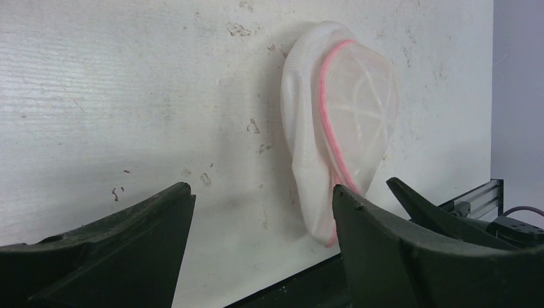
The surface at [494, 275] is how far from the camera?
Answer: The surface at [494, 275] has a depth from the camera of 0.044 meters.
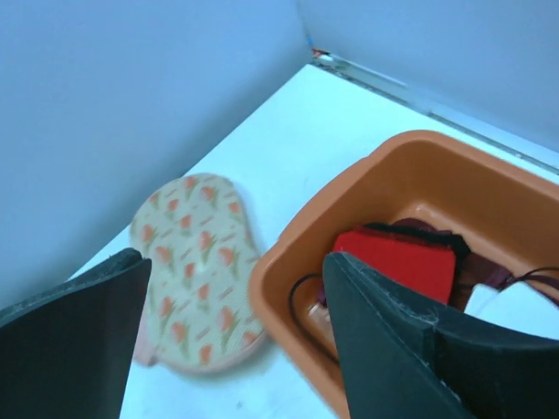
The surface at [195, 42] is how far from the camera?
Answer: The surface at [195, 42] has a depth from the camera of 0.618 meters.
